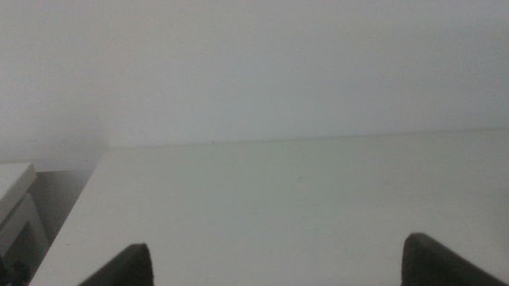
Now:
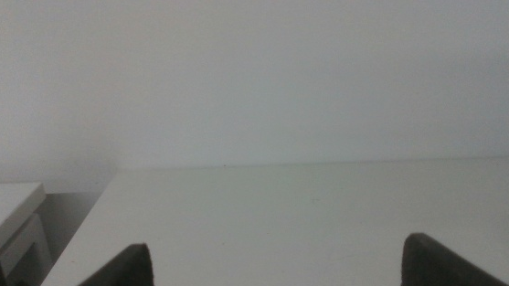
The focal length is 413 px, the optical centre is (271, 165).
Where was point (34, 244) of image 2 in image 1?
[28, 223]
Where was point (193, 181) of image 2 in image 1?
[182, 159]
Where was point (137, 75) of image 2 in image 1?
[122, 53]
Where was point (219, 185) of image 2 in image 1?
[209, 162]
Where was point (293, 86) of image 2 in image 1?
[280, 63]
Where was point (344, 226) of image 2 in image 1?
[331, 204]
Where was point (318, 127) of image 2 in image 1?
[306, 103]
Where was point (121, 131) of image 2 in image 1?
[108, 109]
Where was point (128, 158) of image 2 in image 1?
[117, 136]
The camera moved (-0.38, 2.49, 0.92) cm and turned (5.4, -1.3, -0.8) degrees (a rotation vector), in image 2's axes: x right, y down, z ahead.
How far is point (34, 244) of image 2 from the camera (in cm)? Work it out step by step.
Match in image 1: (28, 223)
Lens distortion: small
With the camera's turn undone = (28, 223) rotated by (-5.4, 1.3, 0.8) degrees = (35, 259)
Disparity in y = 259 - 244 = 15 px
Pixels from centre = 259 - 165 = 94 px
Depth = (focal length · move down - pixels from centre · move ahead) / disparity = (413 · 2.49 - 94 · 0.92) / 15 = (1028.37 - 86.48) / 15 = 941.89 / 15 = 62.8 cm
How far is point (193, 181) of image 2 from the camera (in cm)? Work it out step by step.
Match in image 1: (182, 159)
Lens distortion: small
With the camera's turn undone = (182, 159) rotated by (-5.4, 1.3, 0.8) degrees = (191, 197)
Disparity in y = 197 - 181 = 16 px
Pixels from centre = 197 - 165 = 32 px
Depth = (focal length · move down - pixels from centre · move ahead) / disparity = (413 · 2.49 - 32 · 0.92) / 16 = (1028.37 - 29.44) / 16 = 998.93 / 16 = 62.4 cm
